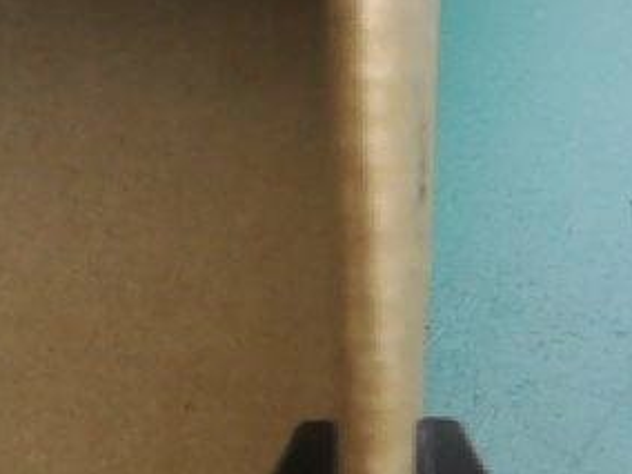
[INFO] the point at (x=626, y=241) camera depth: 20.3 in
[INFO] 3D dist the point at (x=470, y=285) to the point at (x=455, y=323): 0.8 in
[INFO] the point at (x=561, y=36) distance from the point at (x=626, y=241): 5.0 in
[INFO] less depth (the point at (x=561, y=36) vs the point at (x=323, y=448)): the point at (x=323, y=448)
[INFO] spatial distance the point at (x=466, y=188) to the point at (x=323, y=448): 17.2 in
